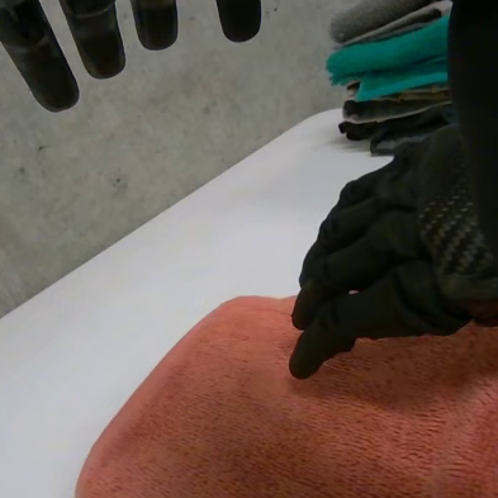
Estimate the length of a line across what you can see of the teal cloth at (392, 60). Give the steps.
Real size ≈ 6.2 cm
Edge pixels: (386, 40), (402, 91)
Size in the image = sqrt((402 - 386)^2 + (91 - 40)^2) = 53 px
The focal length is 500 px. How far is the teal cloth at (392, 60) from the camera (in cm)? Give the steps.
Depth = focal length * real size / size in the image = 500 * 6.2 / 53 = 58.5 cm
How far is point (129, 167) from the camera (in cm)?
74.9
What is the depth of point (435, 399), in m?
0.224
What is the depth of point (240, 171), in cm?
81.1
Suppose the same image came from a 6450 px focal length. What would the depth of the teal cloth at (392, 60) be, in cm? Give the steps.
Depth = focal length * real size / size in the image = 6450 * 6.2 / 53 = 754.5 cm
